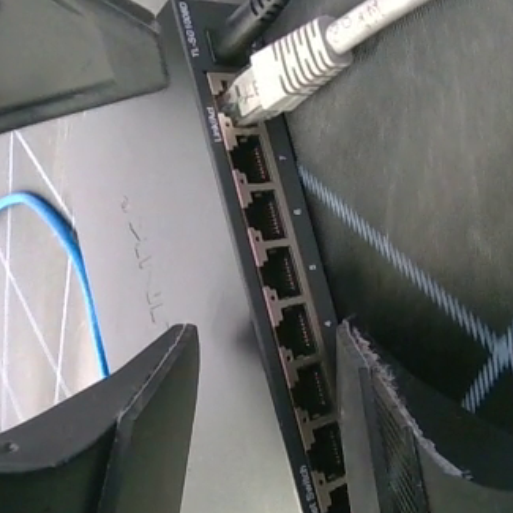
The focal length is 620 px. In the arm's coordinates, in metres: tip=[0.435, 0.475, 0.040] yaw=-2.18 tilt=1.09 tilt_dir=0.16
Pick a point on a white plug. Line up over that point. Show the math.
White plug: pixel (283, 73)
Going straight down, the gripper lands at: (265, 338)
Gap right in the image ≈ 0.006 m
Gap up in the image ≈ 0.061 m
Image right, in the arm's axes = (cos(yaw), sin(yaw)) = (cos(-2.18), sin(-2.18)) = (-0.572, -0.820)
Image up, in the arm's axes = (-sin(yaw), cos(yaw)) = (0.820, -0.572)
Move = gap right × image right + gap up × image up = 0.006 × (-0.572, -0.820) + 0.061 × (0.820, -0.572) = (0.047, -0.040) m
Goal = tip + move = (0.435, 0.475) + (0.047, -0.040) = (0.482, 0.435) m
Length of the move = √(0.047² + (-0.040)²) = 0.062 m
Lined up before the move (within 0.02 m)? 0.062 ≥ 0.02, so no
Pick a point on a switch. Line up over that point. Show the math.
Switch: pixel (220, 297)
Going straight down, the gripper lands at: (265, 338)
Gap right in the image ≈ -0.005 m
Gap up in the image ≈ 0.010 m
Image right, in the arm's axes = (cos(yaw), sin(yaw)) = (cos(-2.18), sin(-2.18)) = (-0.572, -0.820)
Image up, in the arm's axes = (-sin(yaw), cos(yaw)) = (0.820, -0.572)
Move = gap right × image right + gap up × image up = -0.005 × (-0.572, -0.820) + 0.010 × (0.820, -0.572) = (0.011, -0.002) m
Goal = tip + move = (0.435, 0.475) + (0.011, -0.002) = (0.446, 0.473) m
Length of the move = √(0.011² + (-0.002)²) = 0.011 m
Lined up before the move (within 0.02 m)? 0.011 < 0.02, so yes
